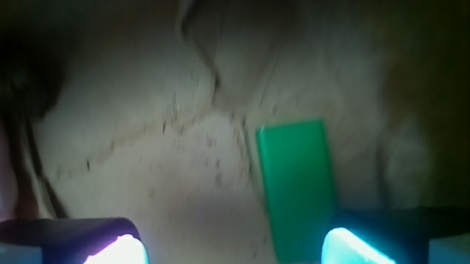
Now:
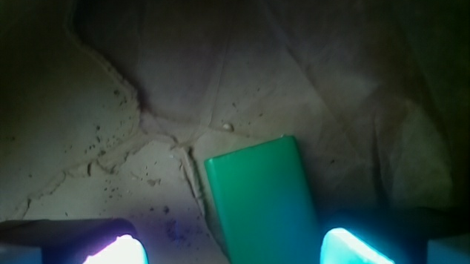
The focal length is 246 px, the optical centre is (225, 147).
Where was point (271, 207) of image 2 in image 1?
[297, 167]
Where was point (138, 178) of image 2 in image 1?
[203, 136]
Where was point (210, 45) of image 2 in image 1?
[269, 47]
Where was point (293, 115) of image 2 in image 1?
[321, 107]
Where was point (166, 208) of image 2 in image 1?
[219, 160]
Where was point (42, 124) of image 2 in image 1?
[136, 87]
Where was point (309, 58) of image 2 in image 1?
[339, 67]
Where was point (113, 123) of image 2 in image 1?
[190, 94]
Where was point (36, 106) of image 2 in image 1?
[133, 73]
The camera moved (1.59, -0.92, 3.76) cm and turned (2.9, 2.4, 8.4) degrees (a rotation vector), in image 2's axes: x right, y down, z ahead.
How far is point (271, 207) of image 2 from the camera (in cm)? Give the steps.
Match in image 1: (297, 167)
Lens distortion: small
Corrected for the turn = (297, 167) rotated by (-2.9, -2.4, -8.4) degrees = (289, 169)
Disparity in y = 169 - 207 = -38 px
Pixels from centre = 169 - 147 = 22 px
Depth = (focal length × move down - pixels from centre × move ahead) / disparity = (246 × (-0.92) - 22 × 3.76) / (-38) = (-226.32 - 82.72) / (-38) = -309.04 / (-38) = 8.1 cm
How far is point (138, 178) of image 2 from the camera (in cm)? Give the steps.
Match in image 1: (203, 136)
Lens distortion: small
Corrected for the turn = (203, 136) rotated by (-2.9, -2.4, -8.4) degrees = (192, 152)
Disparity in x = 192 - 138 = 54 px
Pixels from centre = 192 - 225 = -33 px
Depth = (focal length × move right - pixels from centre × move ahead) / disparity = (246 × 1.59 - (-33) × 3.76) / 54 = (391.14 - (-124.08)) / 54 = 515.22 / 54 = 9.5 cm
